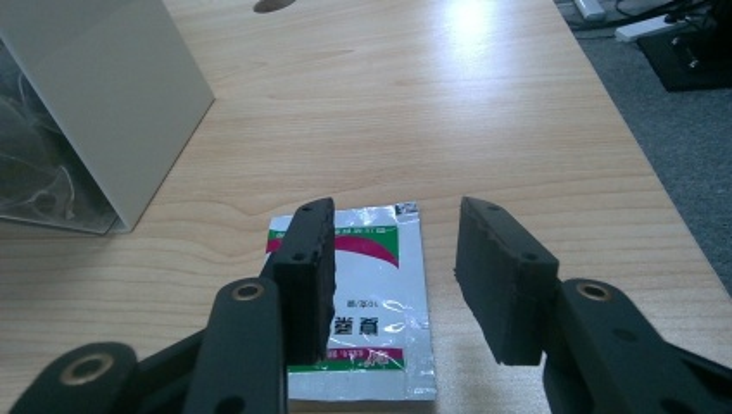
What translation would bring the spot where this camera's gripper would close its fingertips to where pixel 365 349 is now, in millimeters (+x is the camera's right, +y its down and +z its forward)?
(-9, 43, 22)

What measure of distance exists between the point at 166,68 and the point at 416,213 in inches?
7.22

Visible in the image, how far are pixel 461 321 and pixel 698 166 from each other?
3.643 feet

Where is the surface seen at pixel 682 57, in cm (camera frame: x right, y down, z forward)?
(98.3, -46.4, 115.0)

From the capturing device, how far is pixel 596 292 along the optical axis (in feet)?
0.22

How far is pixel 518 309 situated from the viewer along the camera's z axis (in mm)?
72

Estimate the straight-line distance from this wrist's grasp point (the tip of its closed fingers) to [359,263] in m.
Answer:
0.05

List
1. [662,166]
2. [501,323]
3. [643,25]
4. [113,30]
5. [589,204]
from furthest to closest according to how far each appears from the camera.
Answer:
[643,25] → [662,166] → [113,30] → [589,204] → [501,323]

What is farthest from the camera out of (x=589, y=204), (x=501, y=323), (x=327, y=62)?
(x=327, y=62)

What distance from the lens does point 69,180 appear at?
0.18 metres

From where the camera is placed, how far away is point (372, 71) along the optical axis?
0.26 meters

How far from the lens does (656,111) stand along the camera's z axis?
1.06 meters

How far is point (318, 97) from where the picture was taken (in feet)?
0.84

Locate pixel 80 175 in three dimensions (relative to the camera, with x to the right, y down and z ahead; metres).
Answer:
(-0.140, -0.016, 0.183)

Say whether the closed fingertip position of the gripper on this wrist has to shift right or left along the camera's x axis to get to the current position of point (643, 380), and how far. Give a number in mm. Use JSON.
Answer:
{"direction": "right", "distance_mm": 28}

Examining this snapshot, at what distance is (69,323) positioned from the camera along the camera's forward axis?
171 mm

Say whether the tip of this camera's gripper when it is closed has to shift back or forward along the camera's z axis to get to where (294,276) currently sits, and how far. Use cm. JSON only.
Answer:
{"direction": "back", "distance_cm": 4.0}

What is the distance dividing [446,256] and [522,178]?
5.6 cm

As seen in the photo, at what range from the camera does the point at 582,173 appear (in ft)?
0.57

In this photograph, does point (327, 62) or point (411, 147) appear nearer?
point (411, 147)

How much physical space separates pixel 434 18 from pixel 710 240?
86.7 cm

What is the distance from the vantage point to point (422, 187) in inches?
7.29

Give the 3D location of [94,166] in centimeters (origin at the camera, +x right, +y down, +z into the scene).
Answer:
(-13.2, -2.0, 18.2)

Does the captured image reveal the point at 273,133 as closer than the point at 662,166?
Yes

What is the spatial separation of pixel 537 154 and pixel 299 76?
179 millimetres

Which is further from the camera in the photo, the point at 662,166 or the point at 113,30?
the point at 662,166

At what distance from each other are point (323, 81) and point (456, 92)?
3.75 inches
